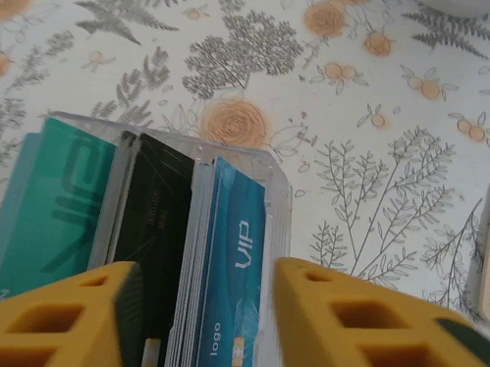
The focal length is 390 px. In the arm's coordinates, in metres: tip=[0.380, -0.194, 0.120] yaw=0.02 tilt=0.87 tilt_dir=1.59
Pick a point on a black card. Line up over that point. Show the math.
Black card: pixel (151, 218)
Spot straight below the gripper: (208, 291)
Offset right in the image ~ -0.023 m
Offset up in the image ~ 0.027 m
Image right, in the arm's axes = (cos(yaw), sin(yaw)) = (cos(0.02), sin(0.02)) = (1.000, 0.020)
Image up, in the arm's axes = (-sin(yaw), cos(yaw)) = (-0.020, 1.000)
Move = offset right * image right + offset up * image up = -0.023 * (1.000, 0.020) + 0.027 * (-0.020, 1.000) = (-0.024, 0.027) m
Target = tip + move = (0.380, -0.194) + (-0.024, 0.027) = (0.356, -0.167) m
Distance to move = sqrt((-0.024)**2 + 0.027**2) = 0.036 m
Lined up to begin with (within 0.02 m)? 0.036 >= 0.02, so no
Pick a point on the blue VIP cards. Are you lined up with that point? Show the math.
Blue VIP cards: pixel (232, 262)
Spot straight below the gripper: (208, 291)
Offset right in the image ~ 0.009 m
Offset up in the image ~ 0.012 m
Image right, in the arm's axes = (cos(yaw), sin(yaw)) = (cos(0.02), sin(0.02)) = (1.000, 0.020)
Image up, in the arm's axes = (-sin(yaw), cos(yaw)) = (-0.020, 1.000)
Move = offset right * image right + offset up * image up = 0.009 * (1.000, 0.020) + 0.012 * (-0.020, 1.000) = (0.009, 0.012) m
Target = tip + move = (0.380, -0.194) + (0.009, 0.012) = (0.389, -0.182) m
Distance to move = sqrt(0.009**2 + 0.012**2) = 0.015 m
Lined up (within 0.02 m)? 0.015 < 0.02, so yes
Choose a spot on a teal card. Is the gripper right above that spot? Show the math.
Teal card: pixel (50, 215)
Spot straight below the gripper: (208, 291)
Offset right in the image ~ -0.061 m
Offset up in the image ~ 0.027 m
Image right, in the arm's axes = (cos(yaw), sin(yaw)) = (cos(0.02), sin(0.02)) = (1.000, 0.020)
Image up, in the arm's axes = (-sin(yaw), cos(yaw)) = (-0.020, 1.000)
Move = offset right * image right + offset up * image up = -0.061 * (1.000, 0.020) + 0.027 * (-0.020, 1.000) = (-0.062, 0.026) m
Target = tip + move = (0.380, -0.194) + (-0.062, 0.026) = (0.318, -0.168) m
Distance to move = sqrt((-0.062)**2 + 0.026**2) = 0.067 m
Lined up (within 0.02 m)? 0.067 >= 0.02, so no
